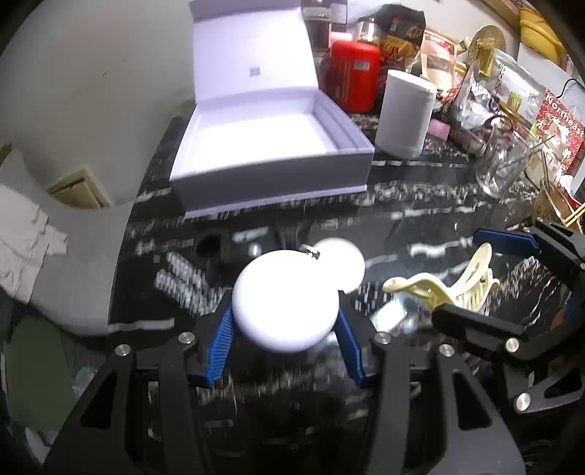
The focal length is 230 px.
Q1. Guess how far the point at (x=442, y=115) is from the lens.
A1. 13.3 in

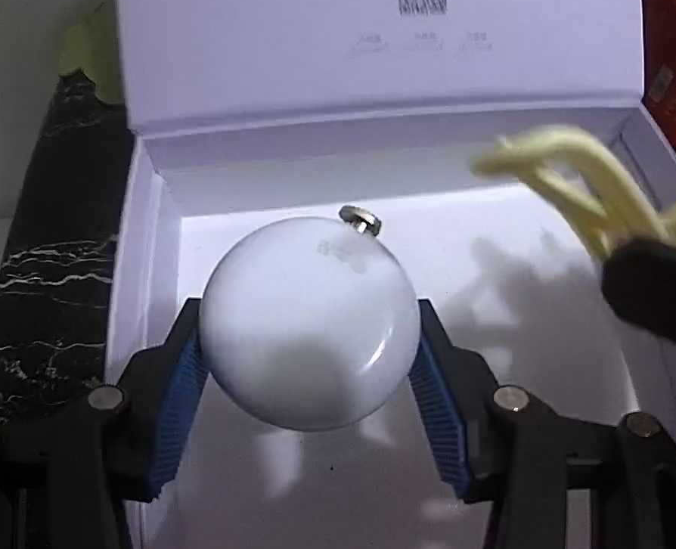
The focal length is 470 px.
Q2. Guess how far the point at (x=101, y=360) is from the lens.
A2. 7.0 in

